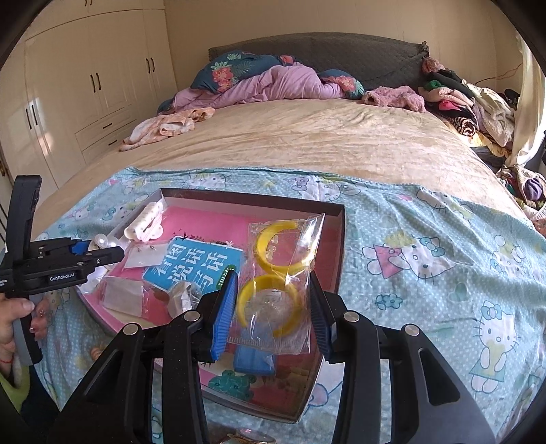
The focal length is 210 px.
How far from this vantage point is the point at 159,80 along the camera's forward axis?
6.281ft

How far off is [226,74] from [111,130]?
1.507 m

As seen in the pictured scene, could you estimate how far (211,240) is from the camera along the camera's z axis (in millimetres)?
264

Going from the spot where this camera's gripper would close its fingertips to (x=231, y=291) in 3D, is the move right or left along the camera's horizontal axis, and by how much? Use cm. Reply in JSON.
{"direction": "left", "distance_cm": 2.1}

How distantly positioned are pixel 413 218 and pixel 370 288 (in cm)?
14.3

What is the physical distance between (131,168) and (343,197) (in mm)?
574

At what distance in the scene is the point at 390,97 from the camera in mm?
966

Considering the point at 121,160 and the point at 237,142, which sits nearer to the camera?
the point at 237,142

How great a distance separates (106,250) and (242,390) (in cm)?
19.7

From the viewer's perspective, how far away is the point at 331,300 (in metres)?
0.087

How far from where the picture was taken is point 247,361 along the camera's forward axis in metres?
0.127

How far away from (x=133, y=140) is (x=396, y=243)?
1.144 metres

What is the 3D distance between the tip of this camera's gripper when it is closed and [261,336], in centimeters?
3.7

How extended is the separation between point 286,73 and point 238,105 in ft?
1.260

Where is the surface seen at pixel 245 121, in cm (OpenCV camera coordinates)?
(-10.6, -43.3, 80.1)

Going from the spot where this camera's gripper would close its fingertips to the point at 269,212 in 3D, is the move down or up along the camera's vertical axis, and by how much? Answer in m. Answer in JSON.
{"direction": "up", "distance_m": 0.053}

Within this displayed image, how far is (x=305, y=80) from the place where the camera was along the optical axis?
110.3 cm

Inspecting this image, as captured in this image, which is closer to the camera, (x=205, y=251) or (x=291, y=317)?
(x=291, y=317)

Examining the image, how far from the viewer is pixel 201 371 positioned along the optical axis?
0.139 metres

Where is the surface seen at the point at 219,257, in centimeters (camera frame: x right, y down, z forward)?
(-6.0, 3.9, 23.7)

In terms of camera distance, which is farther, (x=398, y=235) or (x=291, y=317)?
(x=398, y=235)

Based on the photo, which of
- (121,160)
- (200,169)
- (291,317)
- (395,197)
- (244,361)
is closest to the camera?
(291,317)

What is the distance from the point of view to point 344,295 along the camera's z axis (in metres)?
0.190

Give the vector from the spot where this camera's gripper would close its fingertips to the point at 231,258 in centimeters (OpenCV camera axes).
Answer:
(-4.7, 0.2, 10.7)

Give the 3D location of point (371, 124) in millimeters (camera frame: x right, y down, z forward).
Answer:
(370, -368, 645)

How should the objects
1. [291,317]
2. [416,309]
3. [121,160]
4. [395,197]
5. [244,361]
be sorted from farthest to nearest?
[121,160], [395,197], [416,309], [244,361], [291,317]

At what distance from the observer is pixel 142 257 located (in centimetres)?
23.6
